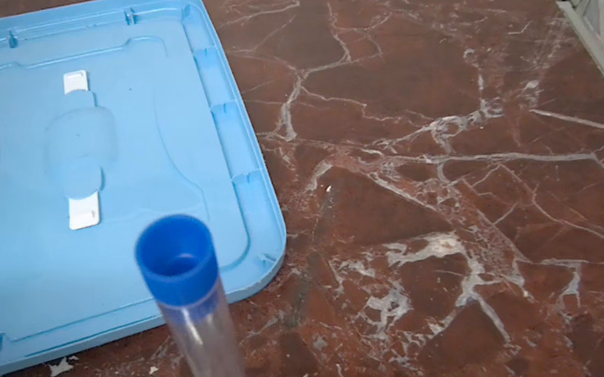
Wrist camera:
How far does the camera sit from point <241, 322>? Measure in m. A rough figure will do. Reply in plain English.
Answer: Roughly 0.26 m from the viewpoint.
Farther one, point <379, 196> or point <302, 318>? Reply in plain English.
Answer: That's point <379, 196>.
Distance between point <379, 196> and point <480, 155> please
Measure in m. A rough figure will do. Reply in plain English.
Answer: Looks like 0.09 m.
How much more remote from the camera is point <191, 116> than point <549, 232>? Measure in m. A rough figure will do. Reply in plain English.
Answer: Depth difference is 0.07 m.
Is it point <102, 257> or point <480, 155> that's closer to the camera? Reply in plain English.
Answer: point <102, 257>
